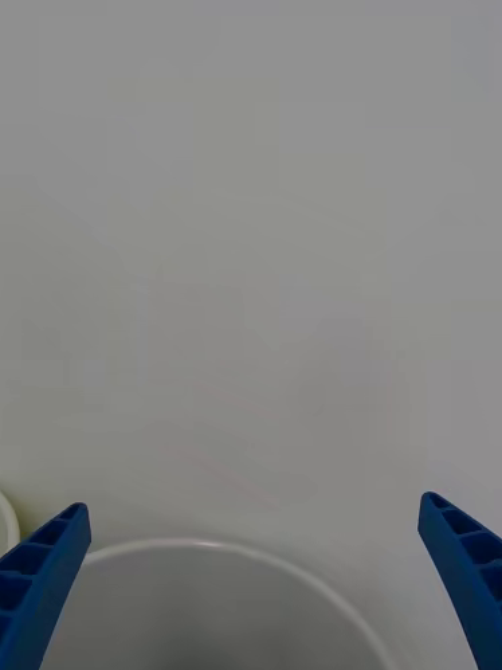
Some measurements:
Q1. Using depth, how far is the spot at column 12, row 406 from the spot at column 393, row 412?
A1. approximately 9.1 inches

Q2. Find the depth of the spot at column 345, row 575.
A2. approximately 12.4 inches

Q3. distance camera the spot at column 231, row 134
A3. approximately 10.8 inches

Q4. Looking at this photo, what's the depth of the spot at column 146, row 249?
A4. approximately 11.3 inches

